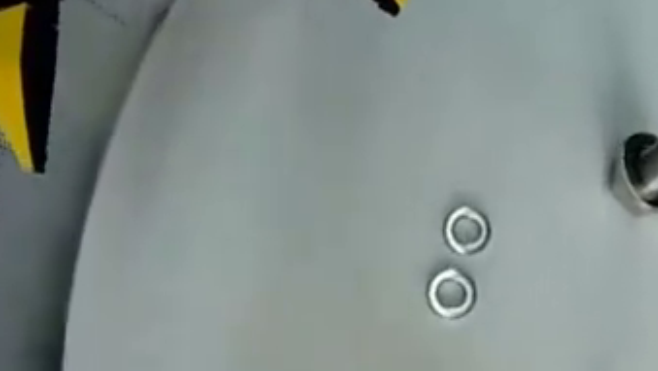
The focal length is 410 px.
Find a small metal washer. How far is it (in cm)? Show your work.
Location: (447, 276)
Opposite edges: (451, 269), (451, 319)
Size in pixels = 319 - 269 = 50 px
Real size: about 1.9 cm
Distance from the camera = focal length * real size / size in pixels = 410 * 1.9 / 50 = 15.6 cm
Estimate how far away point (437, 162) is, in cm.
16.9
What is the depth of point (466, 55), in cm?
18.2
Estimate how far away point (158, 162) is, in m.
0.17
